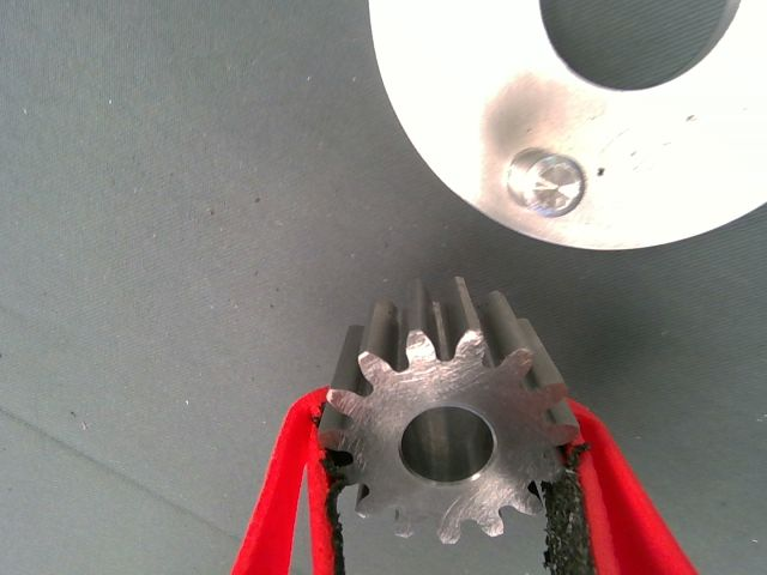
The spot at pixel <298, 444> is 3.1 inches above the table.
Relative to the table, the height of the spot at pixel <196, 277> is 0.0 inches.
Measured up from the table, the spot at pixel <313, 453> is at 3.1 inches.
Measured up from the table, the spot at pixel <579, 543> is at 3.4 inches.
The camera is 5.6 inches above the table.
